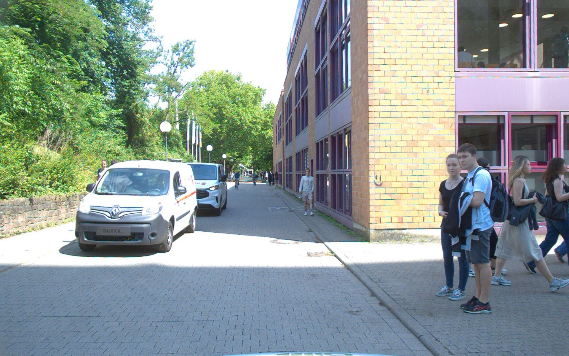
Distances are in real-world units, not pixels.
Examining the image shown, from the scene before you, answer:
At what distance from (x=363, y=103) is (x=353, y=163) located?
6.00 feet

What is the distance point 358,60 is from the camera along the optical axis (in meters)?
11.8

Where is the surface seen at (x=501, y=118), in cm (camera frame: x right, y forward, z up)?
(490, 1105, 124)

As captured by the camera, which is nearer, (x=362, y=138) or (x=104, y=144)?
(x=362, y=138)

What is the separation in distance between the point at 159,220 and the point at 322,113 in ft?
35.4

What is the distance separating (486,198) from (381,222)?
582 cm

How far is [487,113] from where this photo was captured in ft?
35.9

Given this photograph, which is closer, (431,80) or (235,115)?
(431,80)

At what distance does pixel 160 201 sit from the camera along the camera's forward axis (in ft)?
30.9

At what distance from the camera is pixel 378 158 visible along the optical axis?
10737 mm

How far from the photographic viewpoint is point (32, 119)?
1387cm

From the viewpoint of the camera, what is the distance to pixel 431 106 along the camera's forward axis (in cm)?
1085

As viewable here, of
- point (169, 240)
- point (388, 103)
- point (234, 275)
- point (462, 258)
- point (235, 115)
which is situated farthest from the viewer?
point (235, 115)

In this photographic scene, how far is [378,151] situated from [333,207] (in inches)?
234

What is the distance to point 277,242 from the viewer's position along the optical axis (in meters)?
11.5

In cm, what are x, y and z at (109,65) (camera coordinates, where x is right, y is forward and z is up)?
(-1255, 3335, 726)

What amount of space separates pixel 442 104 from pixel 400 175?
1.81 metres

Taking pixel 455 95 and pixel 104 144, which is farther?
pixel 104 144

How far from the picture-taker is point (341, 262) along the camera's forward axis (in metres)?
8.85

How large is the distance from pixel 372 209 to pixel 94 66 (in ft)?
107

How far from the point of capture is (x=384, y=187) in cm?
1076

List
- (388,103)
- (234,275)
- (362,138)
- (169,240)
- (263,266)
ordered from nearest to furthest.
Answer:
(234,275) < (263,266) < (169,240) < (388,103) < (362,138)

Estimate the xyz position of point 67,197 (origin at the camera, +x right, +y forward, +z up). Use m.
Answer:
(-6.82, 14.68, -0.65)
